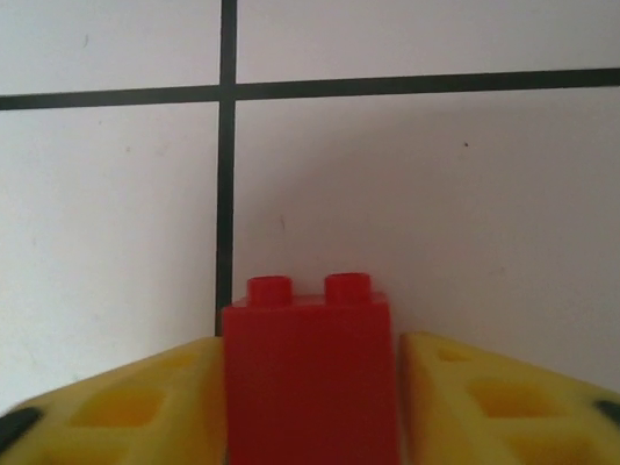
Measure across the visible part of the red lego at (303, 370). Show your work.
Actual size ~ 3.1 cm
Opposite edges: (225, 373), (395, 368)
Size in the image = sqrt((395 - 225)**2 + (373 - 368)**2) = 170 px
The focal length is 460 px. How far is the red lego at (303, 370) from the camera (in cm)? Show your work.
Depth = focal length * actual size / size in the image = 460 * 3.1 / 170 = 8.4 cm
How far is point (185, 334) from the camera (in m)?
0.10
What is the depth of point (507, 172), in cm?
9.5
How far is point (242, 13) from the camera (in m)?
0.11
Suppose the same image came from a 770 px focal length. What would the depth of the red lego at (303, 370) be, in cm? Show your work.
Depth = focal length * actual size / size in the image = 770 * 3.1 / 170 = 14.0 cm
